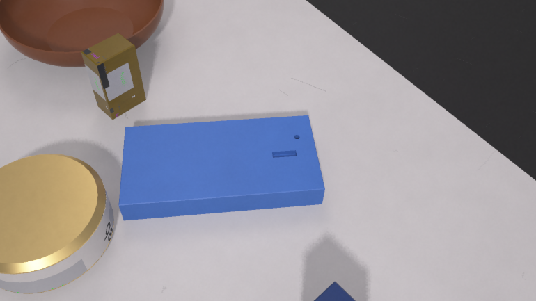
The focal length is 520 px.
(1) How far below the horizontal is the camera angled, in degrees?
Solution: 51
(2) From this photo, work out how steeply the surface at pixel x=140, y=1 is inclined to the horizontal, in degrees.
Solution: 35
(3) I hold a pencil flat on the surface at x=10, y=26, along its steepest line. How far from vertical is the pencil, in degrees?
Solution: 35
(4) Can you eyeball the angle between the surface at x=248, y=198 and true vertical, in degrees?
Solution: 1
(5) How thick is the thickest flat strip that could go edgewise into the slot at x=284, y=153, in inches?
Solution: 0.2
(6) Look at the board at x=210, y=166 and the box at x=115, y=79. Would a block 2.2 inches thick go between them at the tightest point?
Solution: No
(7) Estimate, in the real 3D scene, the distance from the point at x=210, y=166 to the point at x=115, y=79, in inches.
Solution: 3.9
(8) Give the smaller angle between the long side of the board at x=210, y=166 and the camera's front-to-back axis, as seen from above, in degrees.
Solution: 81
